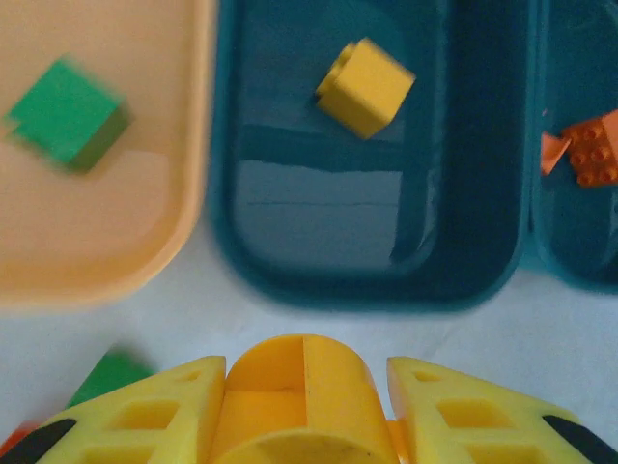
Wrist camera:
Depth-wise, of the yellow lego near (363, 91) and the green lego near (70, 116), the nearer is the green lego.
The yellow lego near (363, 91) measures 4.4cm across.
From the lens, the yellow-orange container near (84, 239) is about 19.9cm away.
